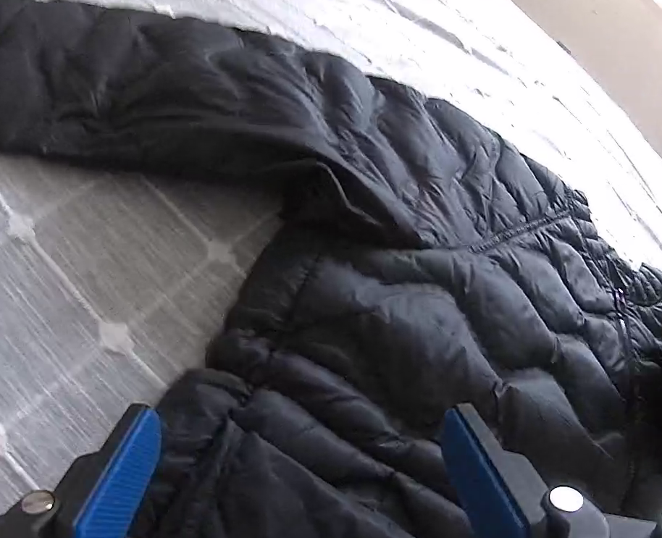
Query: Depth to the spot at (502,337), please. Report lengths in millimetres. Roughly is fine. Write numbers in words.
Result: two hundred forty-one millimetres
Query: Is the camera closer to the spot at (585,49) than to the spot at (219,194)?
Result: no
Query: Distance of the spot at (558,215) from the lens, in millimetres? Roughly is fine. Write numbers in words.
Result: three hundred eighty-three millimetres
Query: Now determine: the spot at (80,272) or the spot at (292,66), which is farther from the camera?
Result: the spot at (292,66)
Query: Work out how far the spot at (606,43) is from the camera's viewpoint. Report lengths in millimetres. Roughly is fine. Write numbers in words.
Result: one thousand five hundred forty-four millimetres
